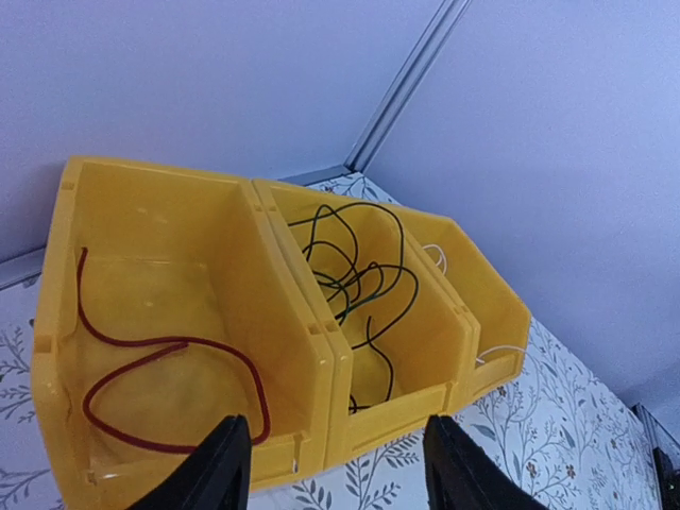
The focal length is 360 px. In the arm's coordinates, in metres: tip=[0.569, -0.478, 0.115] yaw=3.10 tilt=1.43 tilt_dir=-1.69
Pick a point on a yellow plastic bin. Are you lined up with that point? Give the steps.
Yellow plastic bin: pixel (185, 260)
Going straight down, the gripper lands at: (238, 505)
Gap right in the image ≈ -0.072 m
Gap up in the image ≈ 0.147 m
Image right, in the arm's axes = (cos(yaw), sin(yaw)) = (cos(3.10), sin(3.10)) = (-0.999, 0.042)
Image up, in the arm's axes = (-sin(yaw), cos(yaw)) = (-0.042, -0.999)
Move = gap right · image right + gap up · image up = -0.072 · (-0.999, 0.042) + 0.147 · (-0.042, -0.999) = (0.066, -0.150) m
Target = tip + move = (0.569, -0.478) + (0.066, -0.150) = (0.635, -0.628) m
Distance to move = √(0.066² + (-0.150)²) = 0.164 m
Lined up (within 0.02 m)? 0.164 ≥ 0.02, so no
